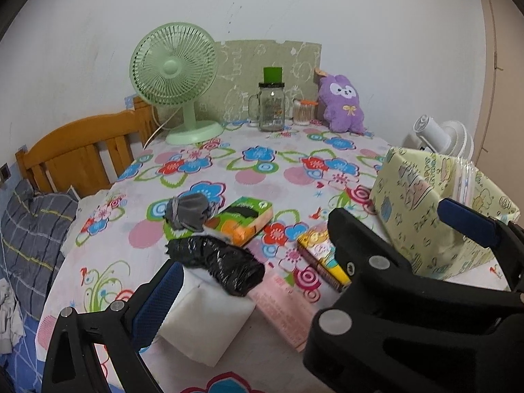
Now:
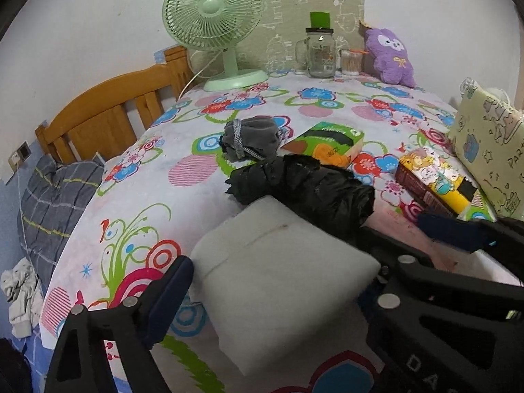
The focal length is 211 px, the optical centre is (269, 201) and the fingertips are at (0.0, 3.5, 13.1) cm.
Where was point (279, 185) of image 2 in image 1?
[198, 256]
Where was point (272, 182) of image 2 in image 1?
[194, 253]
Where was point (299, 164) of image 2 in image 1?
[210, 242]
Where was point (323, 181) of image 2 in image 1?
[225, 255]
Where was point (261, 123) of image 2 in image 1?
[192, 202]
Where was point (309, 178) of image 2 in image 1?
[214, 253]
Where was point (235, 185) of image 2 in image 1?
[171, 253]
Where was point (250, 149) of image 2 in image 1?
[184, 223]
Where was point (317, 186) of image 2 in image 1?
[221, 259]
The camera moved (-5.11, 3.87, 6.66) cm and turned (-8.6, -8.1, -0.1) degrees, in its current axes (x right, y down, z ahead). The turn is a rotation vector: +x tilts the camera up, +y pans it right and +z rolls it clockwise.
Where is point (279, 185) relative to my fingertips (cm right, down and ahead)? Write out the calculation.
In image 1: (198, 256)
Lens distortion: too large to triangulate
Estimated depth ≈ 13.5 cm
Right of the camera = (x − centre x) × depth / focal length = (279 − 269) × 13.5 / 211 = 0.6 cm
Down from the camera = (y − centre y) × depth / focal length = (185 − 201) × 13.5 / 211 = -1.0 cm
Offset = (right, down, depth) − fingertips = (0.6, -1.0, 13.5) − (0.0, 3.5, 13.1) = (0.6, -4.5, 0.4) cm
Between the fingers? no
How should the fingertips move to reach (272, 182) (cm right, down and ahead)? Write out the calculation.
In image 1: (194, 253)
Lens distortion: too large to triangulate
Estimated depth ≈ 13.6 cm
Right of the camera = (x − centre x) × depth / focal length = (272 − 269) × 13.6 / 211 = 0.2 cm
Down from the camera = (y − centre y) × depth / focal length = (182 − 201) × 13.6 / 211 = -1.2 cm
Offset = (right, down, depth) − fingertips = (0.2, -1.2, 13.6) − (0.0, 3.5, 13.1) = (0.2, -4.7, 0.5) cm
Between the fingers? no
